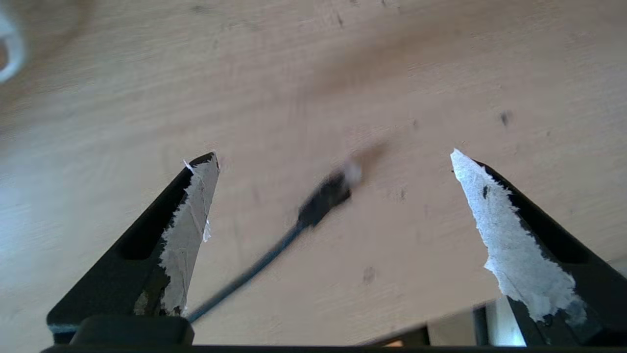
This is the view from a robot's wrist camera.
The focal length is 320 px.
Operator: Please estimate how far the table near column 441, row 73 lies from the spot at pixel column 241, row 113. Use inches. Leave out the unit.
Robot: 4.3
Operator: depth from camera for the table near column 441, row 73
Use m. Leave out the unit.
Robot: 0.174
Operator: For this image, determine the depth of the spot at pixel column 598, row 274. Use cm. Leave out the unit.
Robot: 6.9
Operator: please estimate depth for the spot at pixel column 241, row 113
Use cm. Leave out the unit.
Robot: 16.3
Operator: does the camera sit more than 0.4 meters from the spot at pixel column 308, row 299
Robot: Nope.
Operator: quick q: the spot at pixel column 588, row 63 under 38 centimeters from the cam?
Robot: Yep.
